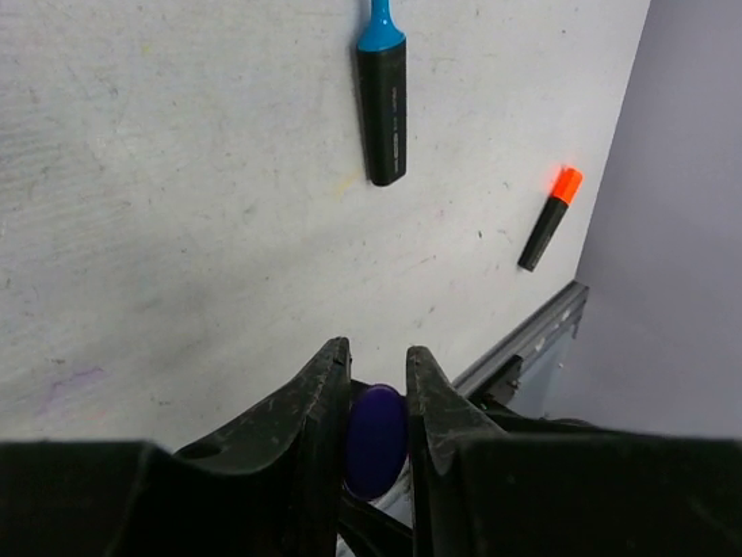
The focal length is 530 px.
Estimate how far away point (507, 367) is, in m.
0.611
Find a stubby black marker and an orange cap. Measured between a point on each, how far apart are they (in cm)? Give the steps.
Stubby black marker: pixel (383, 42), depth ≈ 24.2 cm
Orange cap: pixel (569, 178), depth ≈ 50.9 cm
Gap in the image plane ≈ 17.1 cm
Depth gap = 50.9 - 24.2 = 26.7 cm
Straight-line distance = √(gap in the image plane² + depth gap²) = √(17.1² + 26.7²) = 31.7 cm
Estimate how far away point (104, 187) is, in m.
0.185
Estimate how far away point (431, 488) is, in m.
0.033
